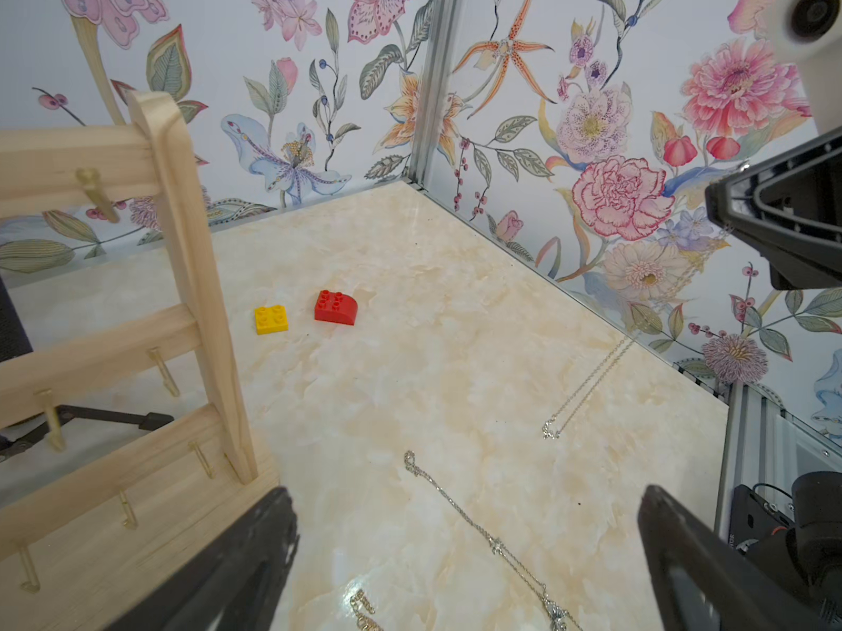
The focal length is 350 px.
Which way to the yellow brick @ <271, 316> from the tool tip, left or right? left
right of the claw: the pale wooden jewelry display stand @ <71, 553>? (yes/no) no
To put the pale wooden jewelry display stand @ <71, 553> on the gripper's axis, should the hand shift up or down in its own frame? down
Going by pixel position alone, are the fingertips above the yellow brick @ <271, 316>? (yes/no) no
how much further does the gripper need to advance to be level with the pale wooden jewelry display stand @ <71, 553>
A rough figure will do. about 8 cm
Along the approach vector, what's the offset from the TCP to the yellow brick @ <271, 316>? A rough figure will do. about 30 cm
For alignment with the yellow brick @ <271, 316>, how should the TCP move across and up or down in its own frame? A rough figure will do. 23 cm left; 11 cm down
